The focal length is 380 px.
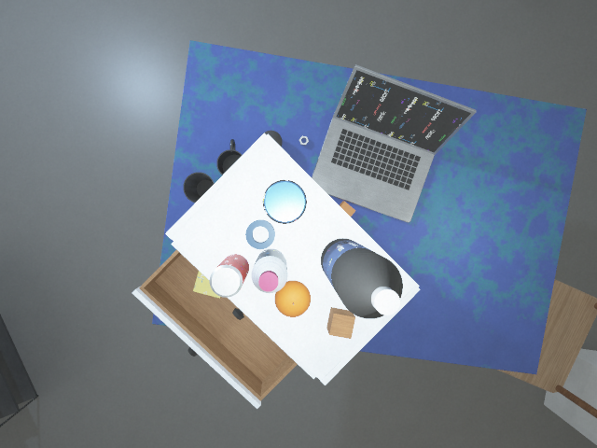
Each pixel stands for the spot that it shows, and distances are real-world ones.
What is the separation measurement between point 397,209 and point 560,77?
1.489 meters

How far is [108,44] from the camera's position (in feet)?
6.090

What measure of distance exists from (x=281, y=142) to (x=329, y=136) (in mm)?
157

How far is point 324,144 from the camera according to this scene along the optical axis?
117.6 centimetres

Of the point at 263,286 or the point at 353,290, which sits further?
the point at 263,286

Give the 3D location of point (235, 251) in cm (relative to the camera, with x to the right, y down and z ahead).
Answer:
(-12.2, 5.3, 73.3)

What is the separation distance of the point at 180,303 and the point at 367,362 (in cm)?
136.2

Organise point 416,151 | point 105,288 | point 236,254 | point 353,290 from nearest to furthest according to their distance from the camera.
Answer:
point 353,290 → point 236,254 → point 416,151 → point 105,288

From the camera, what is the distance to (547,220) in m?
1.237

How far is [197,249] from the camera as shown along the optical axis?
72.9 cm

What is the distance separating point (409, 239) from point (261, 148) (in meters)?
0.685

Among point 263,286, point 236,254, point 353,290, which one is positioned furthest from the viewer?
point 236,254

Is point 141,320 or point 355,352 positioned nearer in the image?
point 355,352

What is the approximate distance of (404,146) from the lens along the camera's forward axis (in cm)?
118.9

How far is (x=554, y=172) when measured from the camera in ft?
4.031

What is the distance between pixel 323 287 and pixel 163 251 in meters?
0.646

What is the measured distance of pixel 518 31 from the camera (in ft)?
6.388

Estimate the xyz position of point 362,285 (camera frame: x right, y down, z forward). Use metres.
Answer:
(0.080, 0.076, 0.471)

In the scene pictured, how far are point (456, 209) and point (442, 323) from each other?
37.6 centimetres

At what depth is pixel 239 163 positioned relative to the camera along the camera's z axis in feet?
2.371

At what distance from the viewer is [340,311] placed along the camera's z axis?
28.72 inches

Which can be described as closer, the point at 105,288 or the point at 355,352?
the point at 355,352

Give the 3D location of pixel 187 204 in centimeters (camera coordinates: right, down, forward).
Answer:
(-34.6, -6.0, 117.9)
